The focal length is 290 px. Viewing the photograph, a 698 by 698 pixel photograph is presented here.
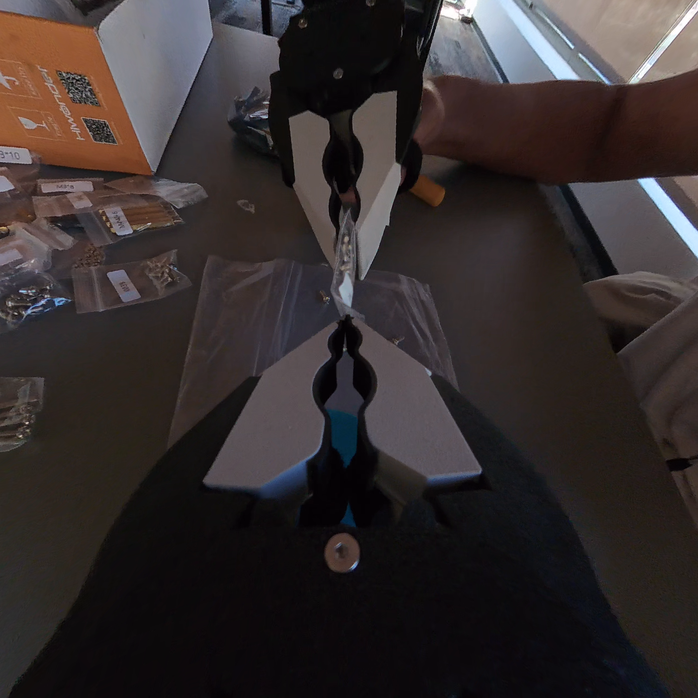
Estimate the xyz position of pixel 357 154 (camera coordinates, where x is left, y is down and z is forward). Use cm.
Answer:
(-0.5, -11.5, 17.3)

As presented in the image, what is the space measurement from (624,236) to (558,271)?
181.5 centimetres

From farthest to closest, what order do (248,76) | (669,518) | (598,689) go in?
(248,76)
(669,518)
(598,689)

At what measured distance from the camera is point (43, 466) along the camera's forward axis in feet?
0.455

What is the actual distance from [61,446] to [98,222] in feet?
0.512

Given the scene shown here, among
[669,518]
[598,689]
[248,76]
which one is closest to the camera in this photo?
[598,689]

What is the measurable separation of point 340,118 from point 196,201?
13.3 centimetres

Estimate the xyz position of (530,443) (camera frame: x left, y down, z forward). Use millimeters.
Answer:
(-119, 62, 191)

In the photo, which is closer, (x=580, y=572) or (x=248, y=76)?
(x=580, y=572)

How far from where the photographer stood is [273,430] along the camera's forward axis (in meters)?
0.077

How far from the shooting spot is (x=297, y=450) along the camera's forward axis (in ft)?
0.234

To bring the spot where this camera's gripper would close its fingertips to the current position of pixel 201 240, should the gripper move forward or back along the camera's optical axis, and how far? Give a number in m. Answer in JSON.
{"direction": "forward", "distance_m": 0.070}

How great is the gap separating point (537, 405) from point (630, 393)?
0.292 ft

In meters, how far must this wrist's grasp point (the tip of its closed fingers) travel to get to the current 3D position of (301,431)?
0.085

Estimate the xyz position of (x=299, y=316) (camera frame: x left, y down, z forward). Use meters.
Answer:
(0.035, -0.023, 0.206)

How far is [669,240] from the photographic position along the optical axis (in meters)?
1.335

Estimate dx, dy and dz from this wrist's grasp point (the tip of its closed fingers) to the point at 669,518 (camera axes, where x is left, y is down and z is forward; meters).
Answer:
(-0.201, 0.121, 0.031)

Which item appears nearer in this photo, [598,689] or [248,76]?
[598,689]

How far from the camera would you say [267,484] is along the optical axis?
0.064 m

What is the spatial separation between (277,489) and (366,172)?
165 millimetres

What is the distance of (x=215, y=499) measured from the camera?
0.201 feet

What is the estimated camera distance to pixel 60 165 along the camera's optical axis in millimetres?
233

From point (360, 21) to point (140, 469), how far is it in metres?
0.268

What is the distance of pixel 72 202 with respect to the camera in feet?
0.658

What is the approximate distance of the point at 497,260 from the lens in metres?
0.278

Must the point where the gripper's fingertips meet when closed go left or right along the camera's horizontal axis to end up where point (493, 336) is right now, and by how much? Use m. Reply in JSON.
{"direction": "right", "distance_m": 0.114}

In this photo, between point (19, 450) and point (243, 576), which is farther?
point (19, 450)
